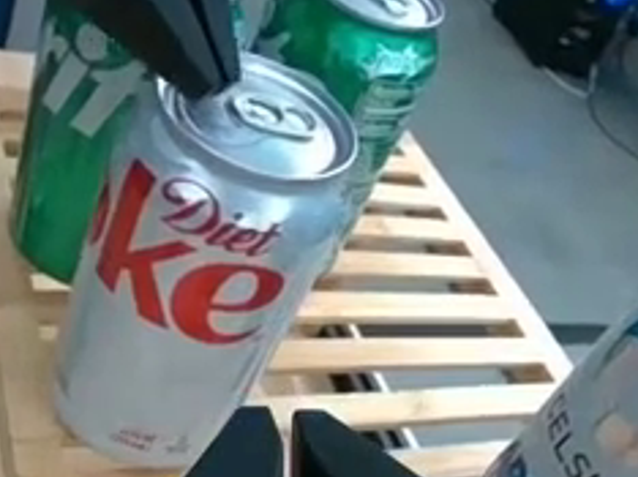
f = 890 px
If you guide a person facing the camera toward the Diet Coke can at (219, 224) by clock directions, with 12 straight ahead, is it closer to 9 o'clock or 3 o'clock?
=> 3 o'clock.
Scanning sideways across the image, starting from which edge, left or right, would the Diet Coke can at (219, 224) turn up sooner?
=> Left.
